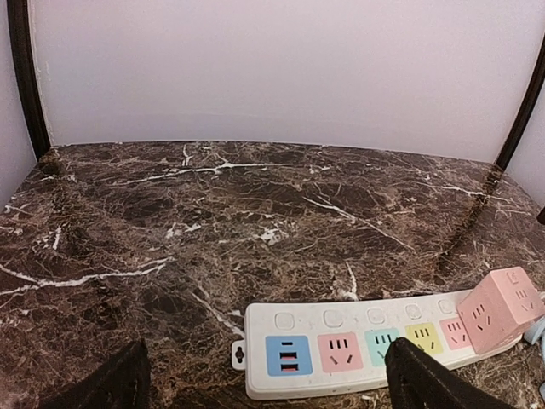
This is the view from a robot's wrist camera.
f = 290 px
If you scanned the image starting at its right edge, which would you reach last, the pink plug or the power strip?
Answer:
The power strip
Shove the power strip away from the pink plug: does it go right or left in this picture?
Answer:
Left
